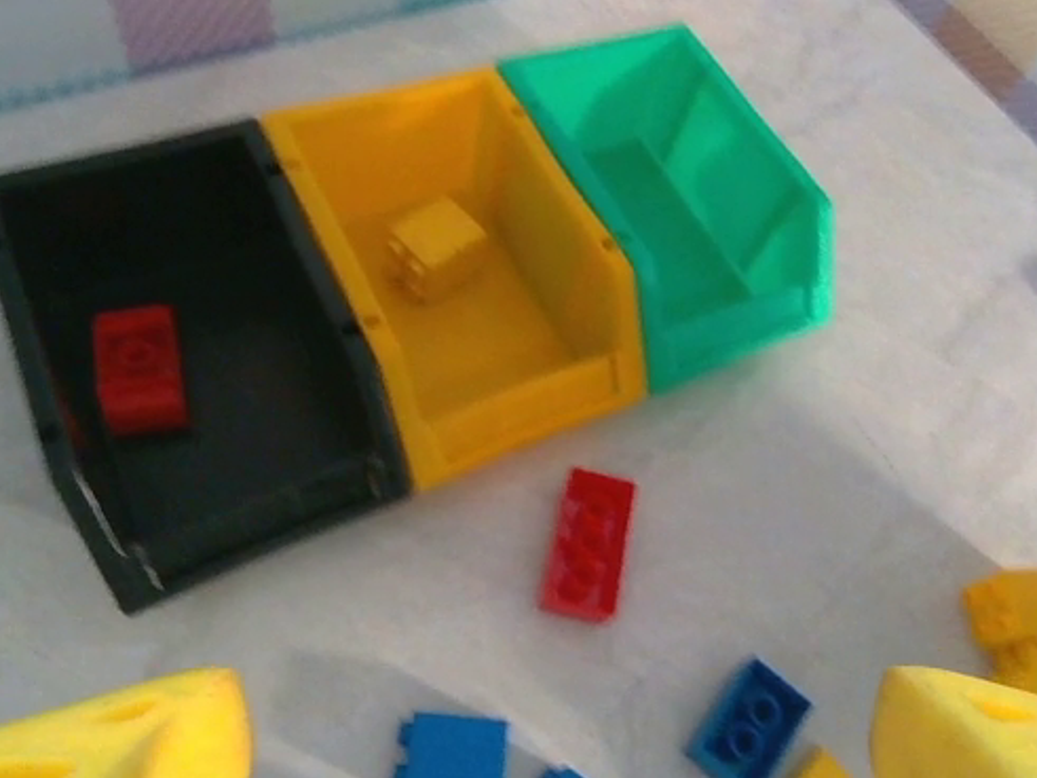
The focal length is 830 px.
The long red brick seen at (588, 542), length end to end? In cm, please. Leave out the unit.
6.6
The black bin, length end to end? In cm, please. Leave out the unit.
18.1
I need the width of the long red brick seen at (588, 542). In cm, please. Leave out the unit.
3.4
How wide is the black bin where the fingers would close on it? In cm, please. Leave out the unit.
11.9
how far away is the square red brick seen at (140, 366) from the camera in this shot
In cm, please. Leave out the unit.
36.5
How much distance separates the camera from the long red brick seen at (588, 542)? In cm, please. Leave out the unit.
37.1
